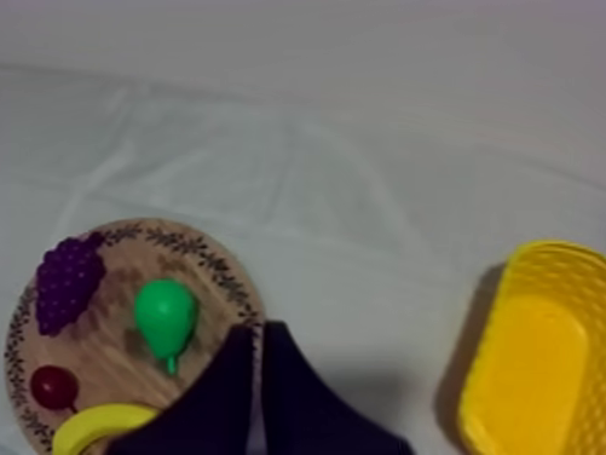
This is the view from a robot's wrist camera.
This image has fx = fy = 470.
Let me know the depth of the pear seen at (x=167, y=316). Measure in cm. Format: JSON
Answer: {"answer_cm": 41.9}
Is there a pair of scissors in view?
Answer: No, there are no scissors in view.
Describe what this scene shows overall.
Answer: A round plate with a patterned rim holds toy-like fruit, including purple grapes, a green pear-shaped piece, a small red fruit and a curved yellow piece. A yellow basket sits to the right on a pale, creased surface. Dark gripper fingers reach in from the bottom edge.
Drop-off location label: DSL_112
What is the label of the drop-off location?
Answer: DSL_112
